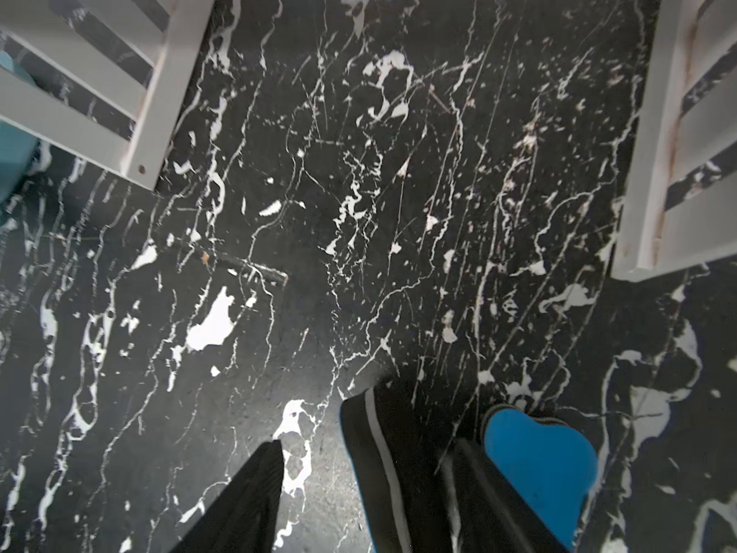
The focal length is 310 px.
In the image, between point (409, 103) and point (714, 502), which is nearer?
point (714, 502)

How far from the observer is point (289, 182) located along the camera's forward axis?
19.1 centimetres

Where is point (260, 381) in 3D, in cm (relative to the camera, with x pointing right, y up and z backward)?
(-6.2, -5.6, -17.5)

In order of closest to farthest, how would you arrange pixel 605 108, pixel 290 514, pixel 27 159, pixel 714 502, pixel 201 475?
pixel 290 514
pixel 714 502
pixel 605 108
pixel 201 475
pixel 27 159

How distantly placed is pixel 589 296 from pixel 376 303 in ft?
0.32

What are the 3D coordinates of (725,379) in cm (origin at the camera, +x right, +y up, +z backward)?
(13.7, -3.7, -11.8)

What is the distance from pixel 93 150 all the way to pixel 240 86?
98 millimetres

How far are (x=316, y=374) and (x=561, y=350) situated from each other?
119 millimetres

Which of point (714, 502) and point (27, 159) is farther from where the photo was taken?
point (27, 159)

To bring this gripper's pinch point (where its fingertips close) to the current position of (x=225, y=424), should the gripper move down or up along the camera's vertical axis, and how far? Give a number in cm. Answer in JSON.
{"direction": "down", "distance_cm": 2.7}

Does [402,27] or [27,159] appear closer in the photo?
[402,27]

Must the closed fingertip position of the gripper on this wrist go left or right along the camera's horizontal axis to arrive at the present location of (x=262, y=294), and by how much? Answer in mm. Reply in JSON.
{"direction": "left", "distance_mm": 64}

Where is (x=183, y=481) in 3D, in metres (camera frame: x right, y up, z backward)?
(-0.108, -0.111, -0.179)

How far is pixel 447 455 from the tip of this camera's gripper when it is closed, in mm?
63

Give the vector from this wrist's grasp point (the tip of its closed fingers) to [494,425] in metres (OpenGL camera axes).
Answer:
(0.049, -0.003, -0.027)

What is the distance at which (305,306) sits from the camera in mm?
175

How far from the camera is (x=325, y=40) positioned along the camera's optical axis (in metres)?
0.20

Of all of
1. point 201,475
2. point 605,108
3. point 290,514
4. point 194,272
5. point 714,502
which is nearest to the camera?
point 290,514

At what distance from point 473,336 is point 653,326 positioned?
0.234 ft

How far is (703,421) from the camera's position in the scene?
11.8cm

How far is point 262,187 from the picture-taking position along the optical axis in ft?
0.65

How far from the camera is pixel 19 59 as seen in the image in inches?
12.26

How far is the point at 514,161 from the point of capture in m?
0.15

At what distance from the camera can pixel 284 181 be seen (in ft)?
0.63

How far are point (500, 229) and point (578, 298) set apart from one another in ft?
0.14

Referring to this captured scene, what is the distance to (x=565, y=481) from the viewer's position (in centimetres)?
11.1

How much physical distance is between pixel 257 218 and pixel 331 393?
0.11 m
